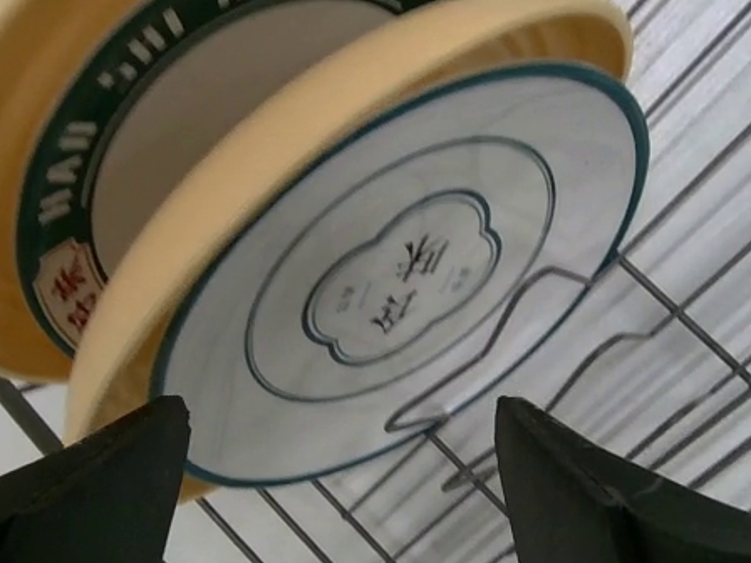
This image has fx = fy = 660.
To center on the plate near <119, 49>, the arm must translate left.
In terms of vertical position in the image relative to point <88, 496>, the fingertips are further up.
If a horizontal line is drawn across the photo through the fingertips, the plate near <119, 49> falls above it.
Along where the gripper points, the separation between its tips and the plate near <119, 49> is 6.6 cm.
